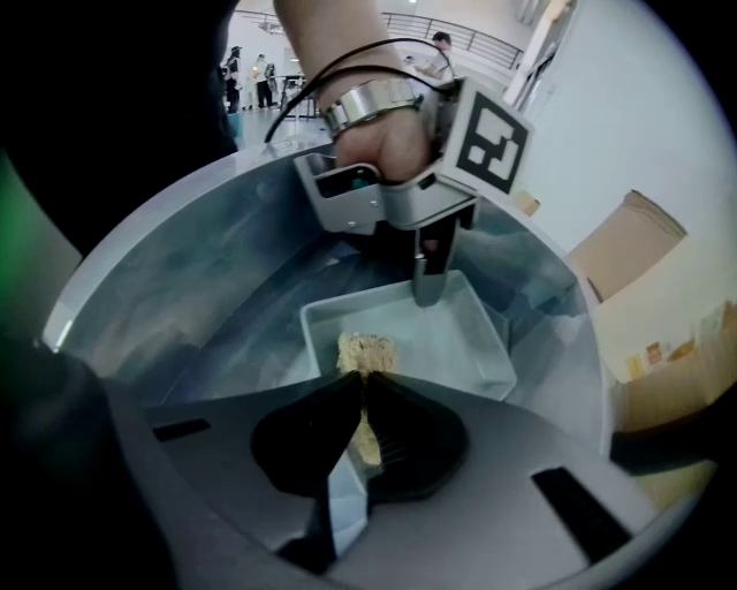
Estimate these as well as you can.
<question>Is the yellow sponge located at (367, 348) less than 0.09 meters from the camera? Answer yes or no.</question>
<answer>no</answer>
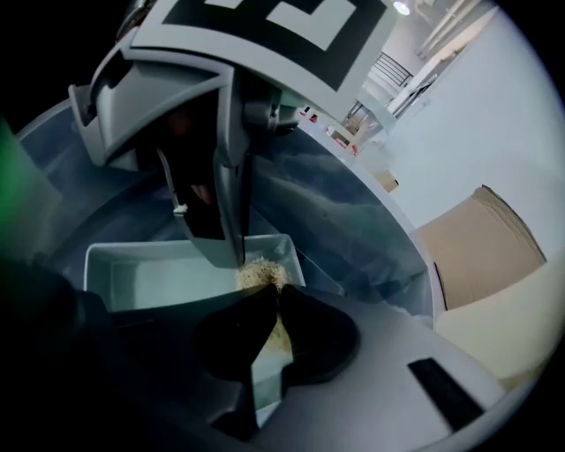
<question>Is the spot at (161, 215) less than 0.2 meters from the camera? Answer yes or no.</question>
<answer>yes</answer>
